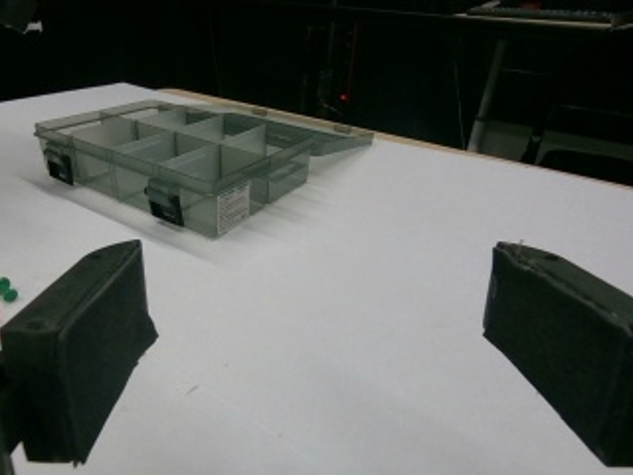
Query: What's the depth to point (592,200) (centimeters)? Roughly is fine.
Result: 39 centimetres
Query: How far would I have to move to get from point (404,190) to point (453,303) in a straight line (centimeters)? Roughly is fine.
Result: 15 centimetres
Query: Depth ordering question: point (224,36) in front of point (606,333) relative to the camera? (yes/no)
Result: no
